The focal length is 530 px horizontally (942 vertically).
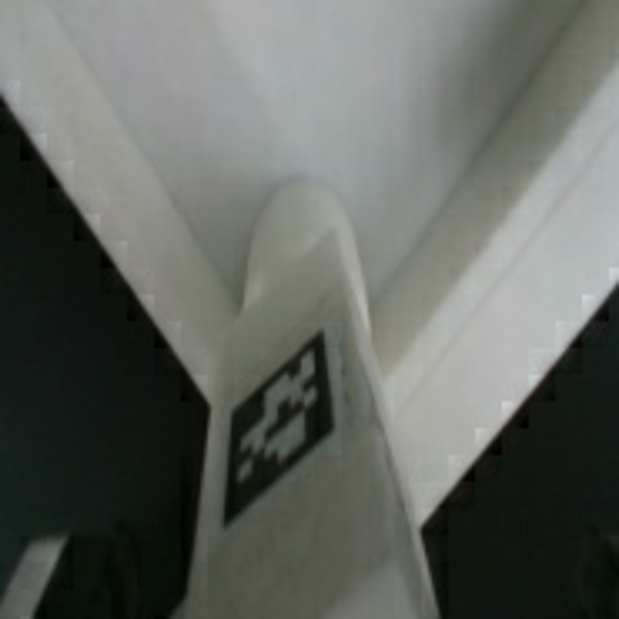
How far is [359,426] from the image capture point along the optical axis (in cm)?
8.1

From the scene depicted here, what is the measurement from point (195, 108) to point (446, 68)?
0.228 feet

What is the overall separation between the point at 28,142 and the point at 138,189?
36mm

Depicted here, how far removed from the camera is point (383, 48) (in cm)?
14.3

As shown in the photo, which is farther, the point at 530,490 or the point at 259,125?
the point at 530,490

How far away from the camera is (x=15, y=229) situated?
156 mm

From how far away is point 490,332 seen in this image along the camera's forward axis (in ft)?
0.44

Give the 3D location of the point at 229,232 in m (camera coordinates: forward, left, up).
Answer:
(0.155, 0.024, 0.013)

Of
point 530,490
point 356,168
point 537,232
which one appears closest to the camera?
point 537,232

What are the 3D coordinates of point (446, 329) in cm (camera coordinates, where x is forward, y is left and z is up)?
(13.4, -3.5, -0.3)

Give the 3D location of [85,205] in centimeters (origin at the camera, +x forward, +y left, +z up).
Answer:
(12.5, 5.3, 1.4)

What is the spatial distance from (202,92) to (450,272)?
7.2 cm

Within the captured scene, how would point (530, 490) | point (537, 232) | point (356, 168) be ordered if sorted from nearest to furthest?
point (537, 232), point (356, 168), point (530, 490)

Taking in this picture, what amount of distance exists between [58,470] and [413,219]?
0.12 meters

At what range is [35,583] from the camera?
0.07 metres

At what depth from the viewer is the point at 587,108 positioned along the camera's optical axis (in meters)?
0.12

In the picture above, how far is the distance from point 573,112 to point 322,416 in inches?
3.13

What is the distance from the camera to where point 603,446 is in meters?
0.18

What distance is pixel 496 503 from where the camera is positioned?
0.596ft

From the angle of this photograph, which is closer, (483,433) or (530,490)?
(483,433)

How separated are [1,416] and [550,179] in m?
0.17

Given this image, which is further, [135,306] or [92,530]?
[92,530]

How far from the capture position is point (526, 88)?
14.5 centimetres
